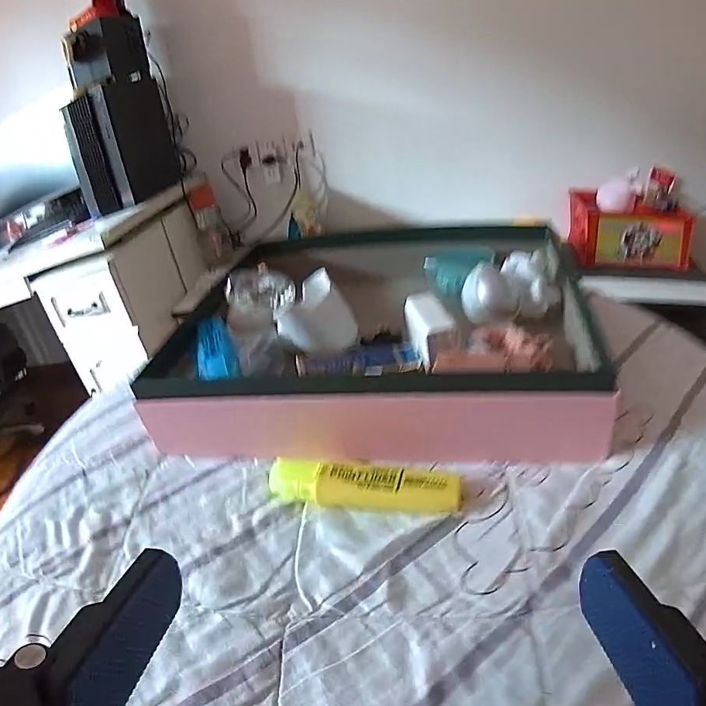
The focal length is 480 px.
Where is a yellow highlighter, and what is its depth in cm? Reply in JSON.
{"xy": [332, 485], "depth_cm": 23.6}
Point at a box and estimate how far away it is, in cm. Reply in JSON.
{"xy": [556, 415], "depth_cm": 22.3}
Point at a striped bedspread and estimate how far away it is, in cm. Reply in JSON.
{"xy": [366, 702], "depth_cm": 16.1}
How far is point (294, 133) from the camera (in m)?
1.166
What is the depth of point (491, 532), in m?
0.215
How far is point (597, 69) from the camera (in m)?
0.921
